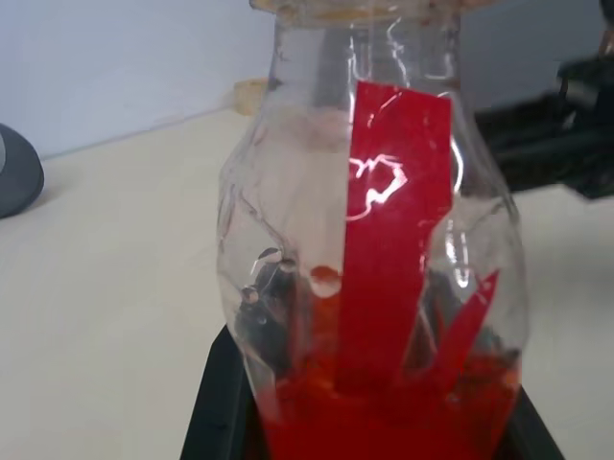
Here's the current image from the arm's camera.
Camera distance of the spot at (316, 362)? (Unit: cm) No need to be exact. Around 7 centimetres
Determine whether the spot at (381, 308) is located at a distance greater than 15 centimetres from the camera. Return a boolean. False
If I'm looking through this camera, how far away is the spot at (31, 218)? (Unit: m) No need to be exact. Around 0.40 metres
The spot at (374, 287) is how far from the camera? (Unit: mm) Around 76 millimetres
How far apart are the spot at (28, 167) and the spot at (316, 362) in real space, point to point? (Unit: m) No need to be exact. Around 0.46 metres
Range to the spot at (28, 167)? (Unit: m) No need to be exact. Around 0.40 metres
